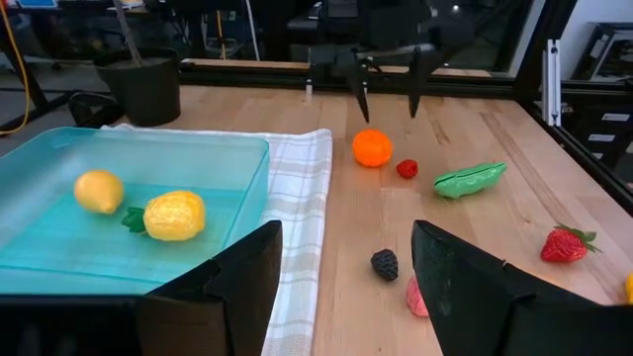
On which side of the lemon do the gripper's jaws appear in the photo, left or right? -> Right.
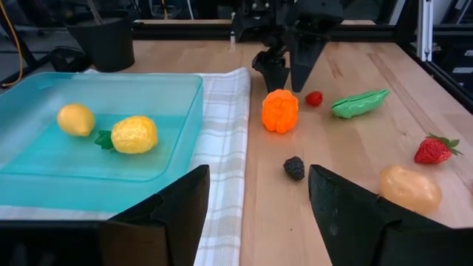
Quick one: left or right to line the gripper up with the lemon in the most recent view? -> Left.
